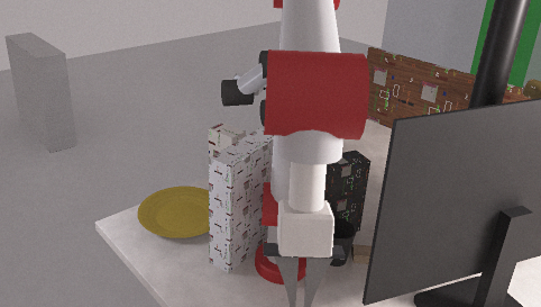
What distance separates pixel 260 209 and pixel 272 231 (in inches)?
3.75

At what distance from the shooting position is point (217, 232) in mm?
1114

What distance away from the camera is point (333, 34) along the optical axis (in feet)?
1.936

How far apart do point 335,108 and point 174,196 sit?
98.0 cm

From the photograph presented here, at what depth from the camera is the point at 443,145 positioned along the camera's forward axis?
0.807 metres

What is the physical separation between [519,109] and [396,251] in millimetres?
321

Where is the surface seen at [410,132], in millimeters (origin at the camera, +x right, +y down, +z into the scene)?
(217, -34, 762)

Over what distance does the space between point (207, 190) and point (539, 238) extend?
82.8 cm

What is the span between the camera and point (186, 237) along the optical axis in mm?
1251

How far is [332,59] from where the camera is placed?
0.506m

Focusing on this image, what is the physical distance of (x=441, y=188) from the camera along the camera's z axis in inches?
33.61

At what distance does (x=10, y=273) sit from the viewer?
228.7cm

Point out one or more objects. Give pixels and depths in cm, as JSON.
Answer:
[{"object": "plate", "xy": [176, 211], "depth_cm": 134.0}, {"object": "monitor", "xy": [488, 199], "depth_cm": 92.1}, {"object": "box", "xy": [238, 199], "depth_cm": 107.5}]

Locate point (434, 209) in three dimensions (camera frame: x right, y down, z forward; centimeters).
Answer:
(28.8, 9.7, 87.3)

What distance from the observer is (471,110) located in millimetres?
795
